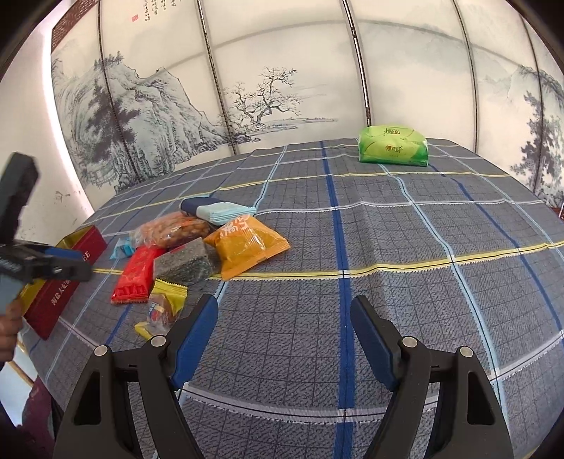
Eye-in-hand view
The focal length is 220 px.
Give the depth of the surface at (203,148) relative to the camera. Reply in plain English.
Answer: About 76.1 centimeters.
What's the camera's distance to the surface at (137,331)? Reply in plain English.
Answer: Roughly 14.7 centimeters from the viewpoint.
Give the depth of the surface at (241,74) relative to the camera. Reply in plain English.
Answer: 58.5 centimeters, roughly.
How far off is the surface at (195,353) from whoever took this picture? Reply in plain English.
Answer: I'd say 7.5 centimeters.
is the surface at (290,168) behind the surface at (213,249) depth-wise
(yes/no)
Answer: yes
